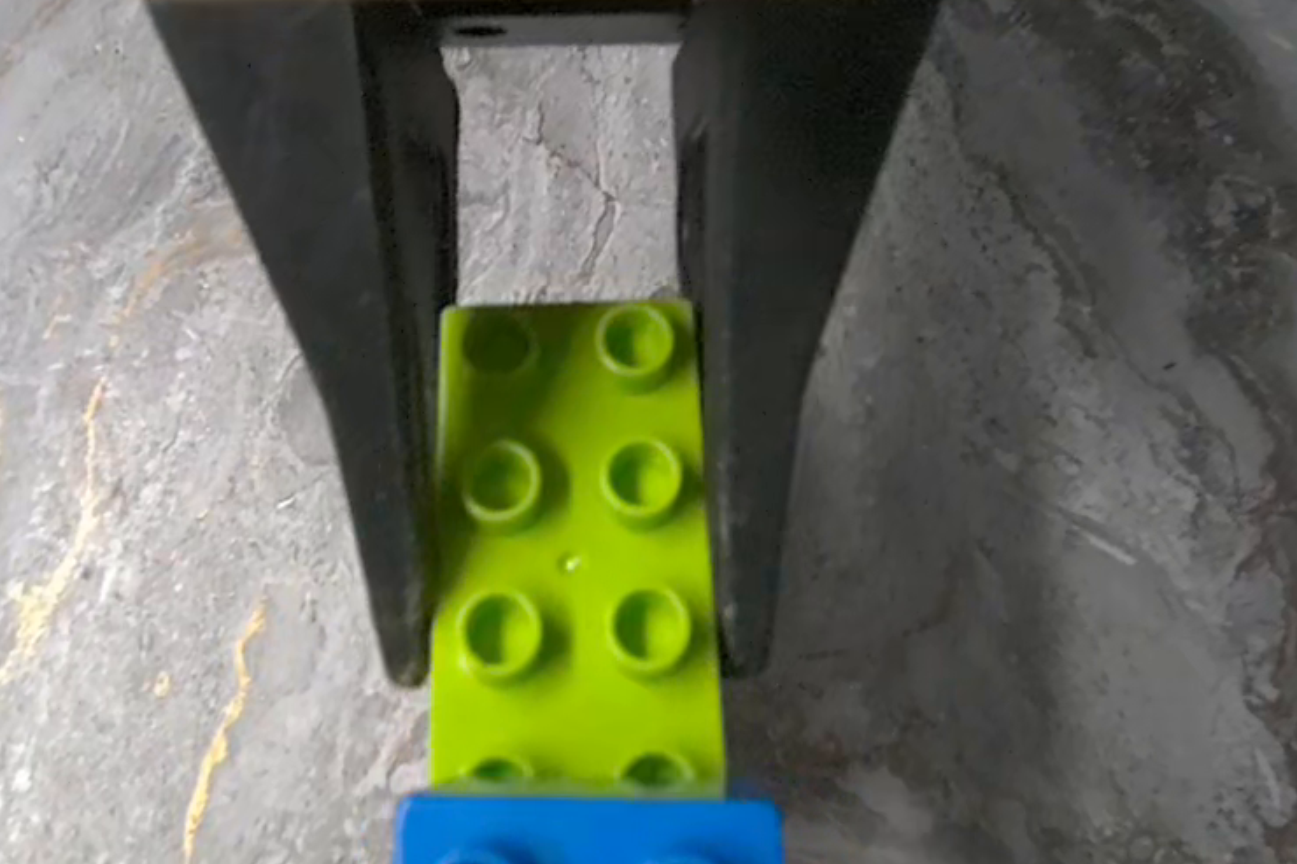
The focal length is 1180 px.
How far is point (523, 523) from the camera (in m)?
0.135
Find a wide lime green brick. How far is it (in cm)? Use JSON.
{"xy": [572, 672], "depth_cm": 12.9}
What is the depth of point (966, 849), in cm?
21.9
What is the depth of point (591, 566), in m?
0.134
